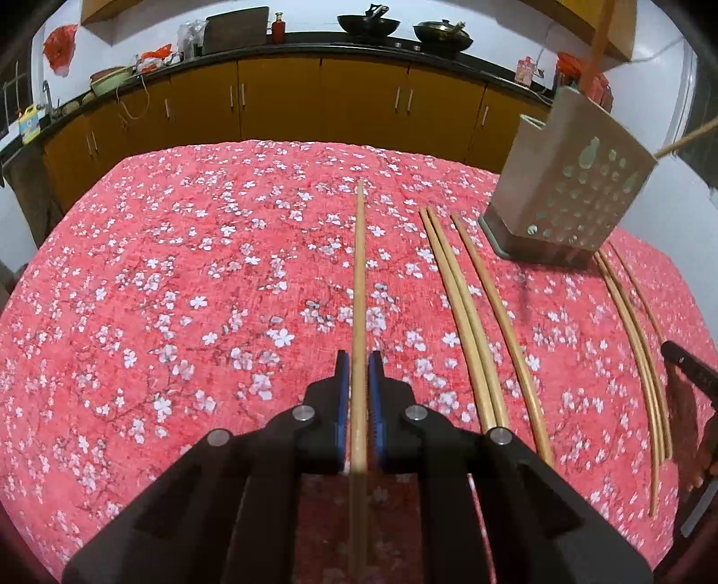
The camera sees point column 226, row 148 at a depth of 276 millimetres.
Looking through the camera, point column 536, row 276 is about 191 millimetres away.
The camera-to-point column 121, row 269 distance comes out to 147 millimetres.
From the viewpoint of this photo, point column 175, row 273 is 152 millimetres away.
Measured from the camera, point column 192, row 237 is 175 millimetres away.
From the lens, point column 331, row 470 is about 63 millimetres away.
